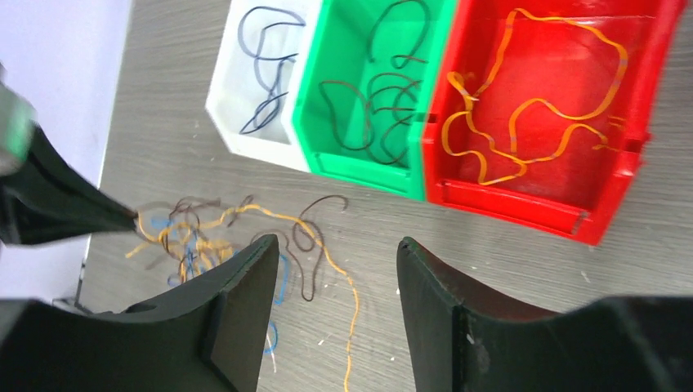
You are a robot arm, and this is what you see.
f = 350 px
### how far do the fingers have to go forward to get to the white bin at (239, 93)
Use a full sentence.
Along the gripper's pointing direction, the white bin at (239, 93) lies ahead of the fingertips by 10.3 inches.

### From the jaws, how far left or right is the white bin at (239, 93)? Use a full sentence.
The horizontal offset in the image from the tool tip to the white bin at (239, 93) is 4.4 inches to the left.

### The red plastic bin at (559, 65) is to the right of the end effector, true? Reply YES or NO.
YES

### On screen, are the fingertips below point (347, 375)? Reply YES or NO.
NO.

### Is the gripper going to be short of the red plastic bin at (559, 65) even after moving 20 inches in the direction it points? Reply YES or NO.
NO

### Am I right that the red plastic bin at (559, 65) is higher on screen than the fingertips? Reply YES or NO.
YES.

